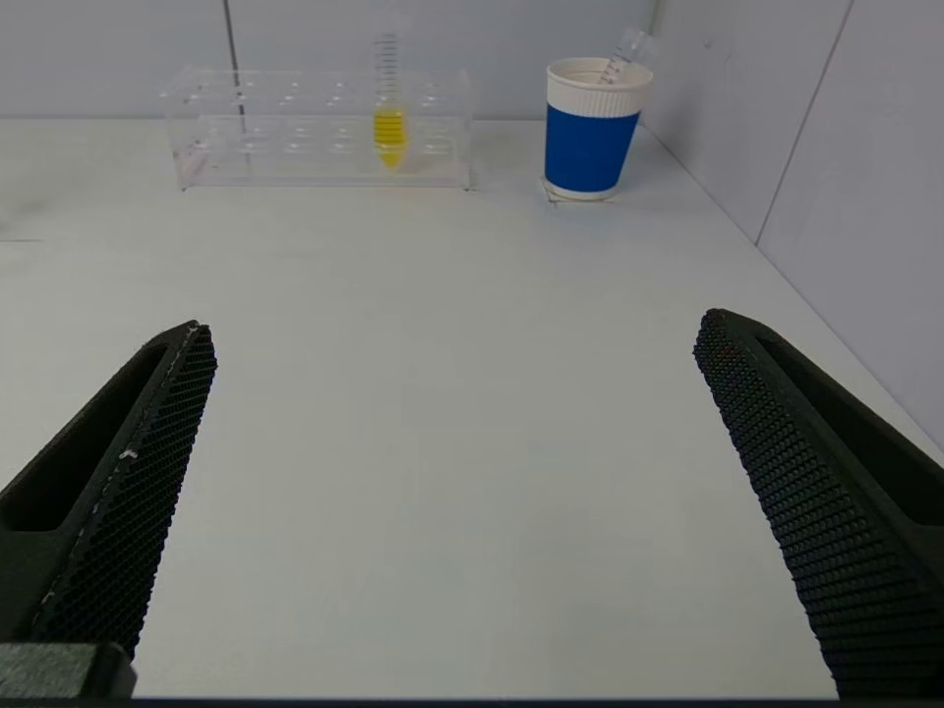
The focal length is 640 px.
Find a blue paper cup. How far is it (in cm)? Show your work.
Location: (595, 109)
Opposite edges: (596, 199), (600, 58)
Apparent size = sqrt((600 - 596)^2 + (199 - 58)^2) = 141 px
Real size: about 10.9 cm
Depth = focal length * real size / apparent size = 640 * 10.9 / 141 = 49.5 cm
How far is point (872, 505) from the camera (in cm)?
7.7
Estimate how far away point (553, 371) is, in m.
0.341
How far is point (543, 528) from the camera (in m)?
0.262
